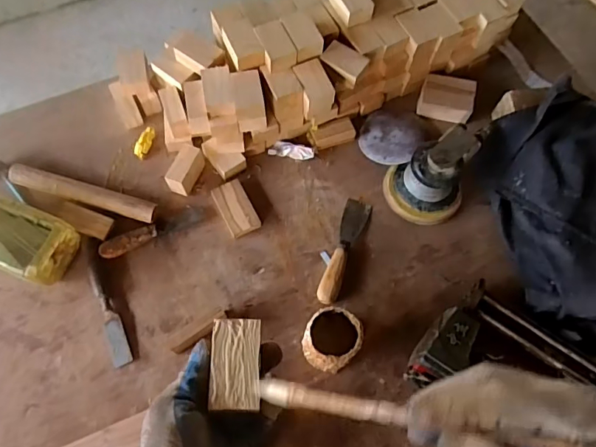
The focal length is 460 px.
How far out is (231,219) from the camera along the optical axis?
2.203 ft

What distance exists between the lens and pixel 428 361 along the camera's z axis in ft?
1.84

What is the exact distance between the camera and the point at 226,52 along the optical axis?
65.9 centimetres

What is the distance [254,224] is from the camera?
26.34 inches

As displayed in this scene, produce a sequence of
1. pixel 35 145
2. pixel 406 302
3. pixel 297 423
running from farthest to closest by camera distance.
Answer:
pixel 35 145 > pixel 406 302 > pixel 297 423

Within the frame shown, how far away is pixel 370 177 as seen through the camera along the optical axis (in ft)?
2.36

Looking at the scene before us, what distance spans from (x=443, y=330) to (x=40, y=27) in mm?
1844

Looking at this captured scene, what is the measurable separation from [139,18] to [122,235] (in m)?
1.47

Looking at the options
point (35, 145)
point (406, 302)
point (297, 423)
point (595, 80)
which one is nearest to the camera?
point (297, 423)

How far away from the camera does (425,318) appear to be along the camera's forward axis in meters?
0.63

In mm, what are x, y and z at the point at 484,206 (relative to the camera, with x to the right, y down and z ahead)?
(276, -26, 697)

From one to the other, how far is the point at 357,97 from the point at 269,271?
12.00 inches

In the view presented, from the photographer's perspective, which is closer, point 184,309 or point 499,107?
point 184,309

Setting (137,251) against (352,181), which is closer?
(137,251)

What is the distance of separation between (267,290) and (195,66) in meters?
0.34

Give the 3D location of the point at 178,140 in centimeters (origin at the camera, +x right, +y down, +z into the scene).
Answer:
(-18.2, -12.6, 69.4)

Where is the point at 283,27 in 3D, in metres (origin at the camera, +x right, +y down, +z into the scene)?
(-0.021, -0.274, 0.649)

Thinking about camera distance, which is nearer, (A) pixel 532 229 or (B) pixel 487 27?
(A) pixel 532 229

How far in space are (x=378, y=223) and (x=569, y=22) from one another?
1667 mm

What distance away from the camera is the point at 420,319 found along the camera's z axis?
2.074 feet

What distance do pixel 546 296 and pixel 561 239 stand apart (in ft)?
0.26

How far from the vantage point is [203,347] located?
418mm

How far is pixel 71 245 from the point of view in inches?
24.79
